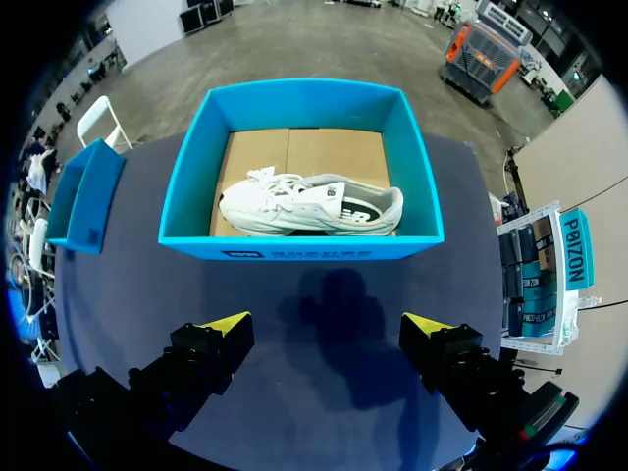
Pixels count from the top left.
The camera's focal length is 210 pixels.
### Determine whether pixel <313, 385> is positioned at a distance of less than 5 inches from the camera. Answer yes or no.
no

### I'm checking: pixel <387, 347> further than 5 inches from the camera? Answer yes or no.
yes

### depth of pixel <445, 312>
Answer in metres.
0.353 metres

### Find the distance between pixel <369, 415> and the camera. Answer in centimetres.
29.4 centimetres

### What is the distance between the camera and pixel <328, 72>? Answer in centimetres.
156.0 centimetres

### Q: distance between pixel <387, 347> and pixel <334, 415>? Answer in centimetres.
17.3 centimetres

